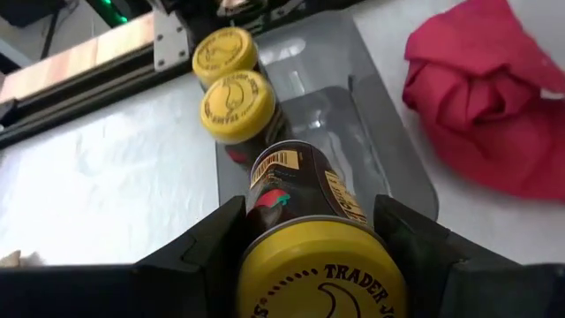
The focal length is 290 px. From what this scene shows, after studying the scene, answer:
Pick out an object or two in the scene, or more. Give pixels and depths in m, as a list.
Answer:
- grey tray (393, 172): 0.247 m
- yellow lid (320, 269): 0.067 m
- yellow-lidded amber jar (300, 189): 0.094 m

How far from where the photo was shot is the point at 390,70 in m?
0.297

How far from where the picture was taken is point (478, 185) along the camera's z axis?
225 mm

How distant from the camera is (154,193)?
1.001 feet

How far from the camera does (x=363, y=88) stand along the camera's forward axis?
0.295 meters

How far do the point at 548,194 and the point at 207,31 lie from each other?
35.6cm

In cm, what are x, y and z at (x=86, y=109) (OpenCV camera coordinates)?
(-27.5, -7.1, 39.5)

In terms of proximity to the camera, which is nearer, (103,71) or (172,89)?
(172,89)

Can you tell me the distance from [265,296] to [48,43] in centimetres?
325.7

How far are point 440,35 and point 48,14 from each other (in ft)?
11.540

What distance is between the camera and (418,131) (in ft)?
0.848

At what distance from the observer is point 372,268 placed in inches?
2.69

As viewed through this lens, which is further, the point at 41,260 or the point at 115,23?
the point at 115,23

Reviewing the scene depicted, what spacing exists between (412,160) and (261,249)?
0.214 m

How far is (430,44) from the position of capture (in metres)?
0.223

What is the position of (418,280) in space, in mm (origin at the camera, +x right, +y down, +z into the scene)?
(34, 30, 72)

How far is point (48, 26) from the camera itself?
2.558 m
